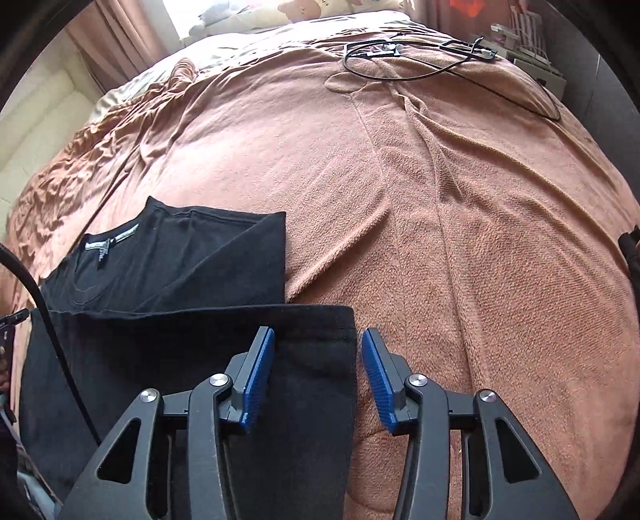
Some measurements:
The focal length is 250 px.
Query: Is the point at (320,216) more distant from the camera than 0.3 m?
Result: No
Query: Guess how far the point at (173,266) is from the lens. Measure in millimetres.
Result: 174 mm
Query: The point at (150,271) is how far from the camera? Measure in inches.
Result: 7.0 in
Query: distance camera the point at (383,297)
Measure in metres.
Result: 0.138 m
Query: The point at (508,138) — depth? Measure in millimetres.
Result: 165 mm
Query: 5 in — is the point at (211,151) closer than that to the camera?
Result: No
